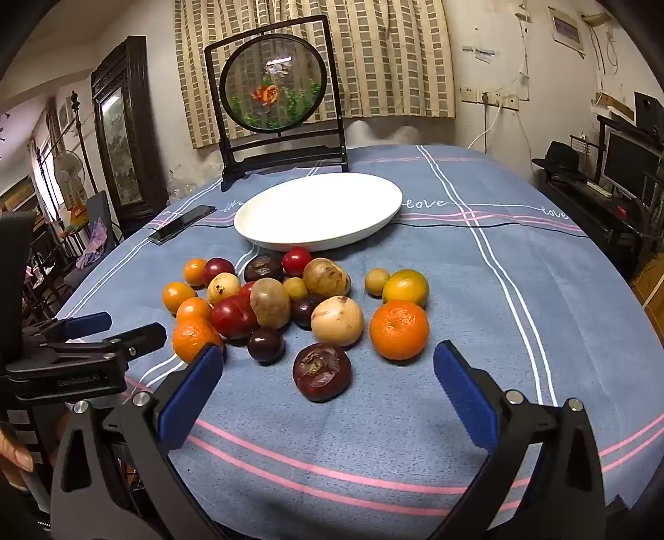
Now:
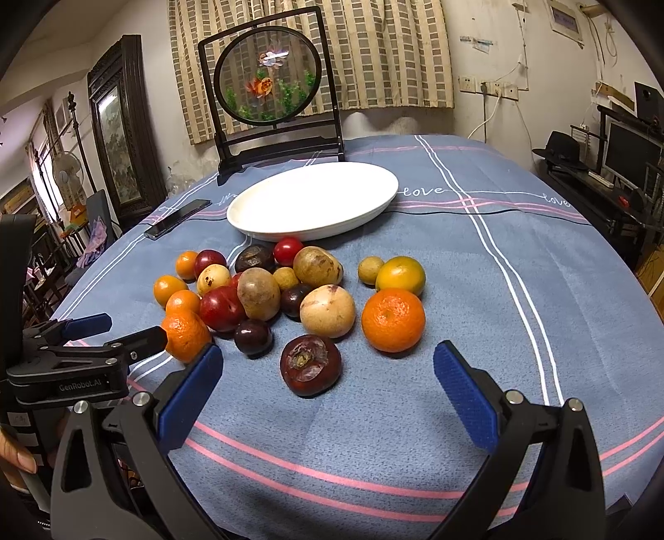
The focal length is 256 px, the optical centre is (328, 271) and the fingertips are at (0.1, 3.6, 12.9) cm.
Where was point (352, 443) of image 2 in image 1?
[363, 443]
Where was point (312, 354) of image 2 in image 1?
[324, 361]
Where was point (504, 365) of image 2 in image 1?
[501, 372]
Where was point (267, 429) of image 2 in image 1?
[281, 432]
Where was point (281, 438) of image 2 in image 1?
[295, 441]
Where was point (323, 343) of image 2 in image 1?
[334, 351]
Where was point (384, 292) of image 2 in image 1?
[391, 304]
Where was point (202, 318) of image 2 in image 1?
[214, 325]
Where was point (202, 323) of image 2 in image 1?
[215, 331]
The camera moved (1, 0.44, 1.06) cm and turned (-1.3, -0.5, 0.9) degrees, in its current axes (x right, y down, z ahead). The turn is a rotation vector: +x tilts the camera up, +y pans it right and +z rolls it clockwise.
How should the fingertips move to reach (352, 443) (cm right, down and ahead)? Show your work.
In image 1: (363, 443)
Lens distortion: too large to triangulate
Depth by eye ≈ 11.7 cm
Right of the camera ≈ 1.3 cm
Down from the camera ≈ 9.4 cm
From the fingertips = (right, down, depth) - fingertips = (1.3, 9.4, 11.7) - (0.1, 3.6, 12.9) = (1.2, 5.8, -1.2) cm
If I closed now, would that point be between the fingertips? no
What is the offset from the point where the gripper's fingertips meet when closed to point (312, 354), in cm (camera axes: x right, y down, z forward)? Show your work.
In image 1: (324, 361)
Lens distortion: small
Without the rotation = (324, 361) rotated by (1.3, 0.5, -0.9) degrees = (328, 355)
Parallax in x = 328 - 312 = 16 px
Pixels from centre = 328 - 328 = 0 px
Depth = (focal length * move right - pixels from centre * move ahead) / parallax = (256 * 1 - 0 * 1.06) / 16 = (256 - 0) / 16 = 256 / 16 = 16.0 cm
Right of the camera ≈ -1.1 cm
Down from the camera ≈ 5.4 cm
From the fingertips = (right, down, depth) - fingertips = (-1.1, 5.4, 16.0) - (0.1, 3.6, 12.9) = (-1.2, 1.8, 3.1) cm
If I closed now, would that point be between the fingertips? no
